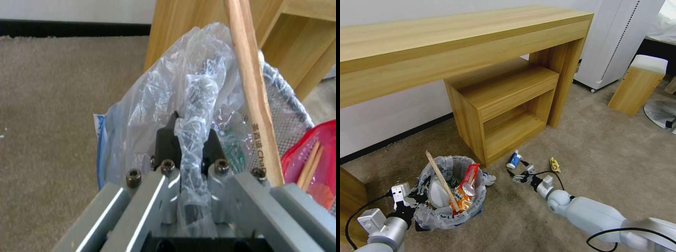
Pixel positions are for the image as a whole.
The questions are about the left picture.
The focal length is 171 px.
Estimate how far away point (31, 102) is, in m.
0.497
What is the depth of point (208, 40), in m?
0.144
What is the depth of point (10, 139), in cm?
42.5
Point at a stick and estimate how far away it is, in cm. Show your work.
Pixel: (250, 87)
Opposite edges: (244, 94), (265, 90)
Apparent size = sqrt((265 - 244)**2 + (94 - 90)**2) = 21 px
Physical size ~ 1.4 cm
Distance = focal length * physical size / apparent size = 171 * 1.4 / 21 = 11.4 cm
